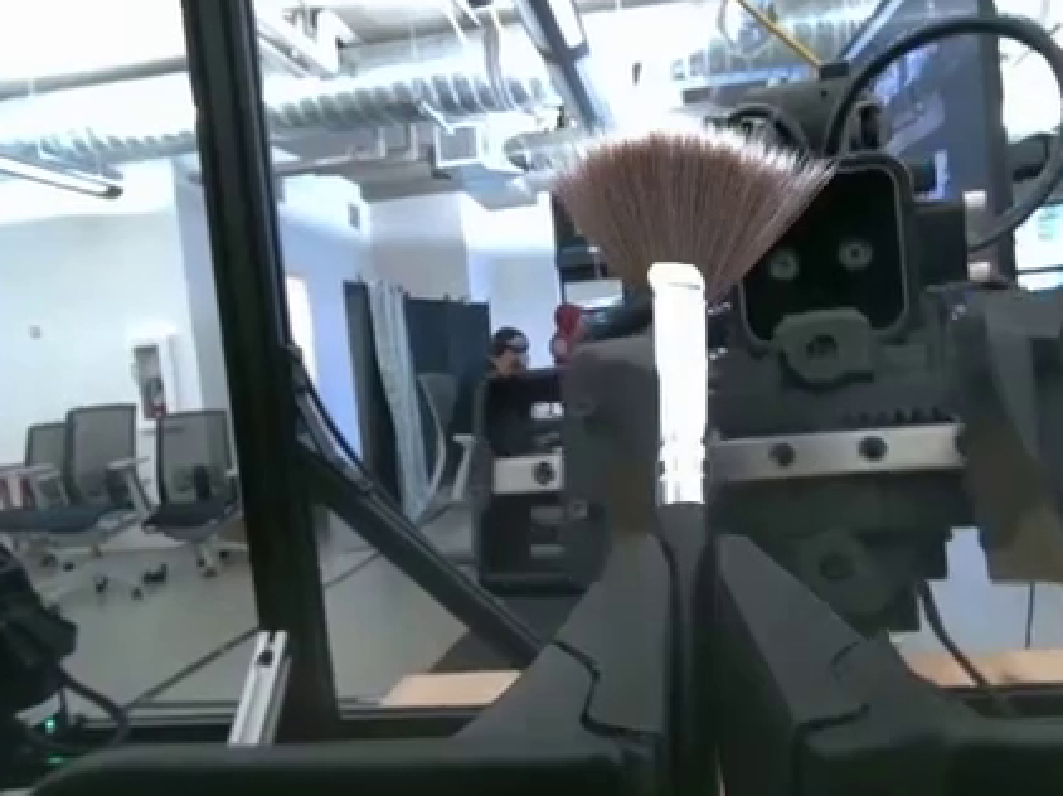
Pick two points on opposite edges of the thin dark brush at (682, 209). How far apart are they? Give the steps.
True span ≈ 3.6 cm
Edge pixels: (554, 190), (788, 226)
Apparent span = √((788 − 554)² + (226 − 190)²) = 237 px
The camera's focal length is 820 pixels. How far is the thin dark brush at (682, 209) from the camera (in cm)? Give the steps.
Distance = focal length × true span ÷ apparent span = 820 × 3.6 ÷ 237 = 12.5 cm
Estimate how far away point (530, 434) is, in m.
0.226
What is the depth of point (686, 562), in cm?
10.0
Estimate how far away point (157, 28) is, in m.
3.927
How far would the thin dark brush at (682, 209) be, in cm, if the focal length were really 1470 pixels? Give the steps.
Distance = focal length × true span ÷ apparent span = 1470 × 3.6 ÷ 237 = 22.3 cm
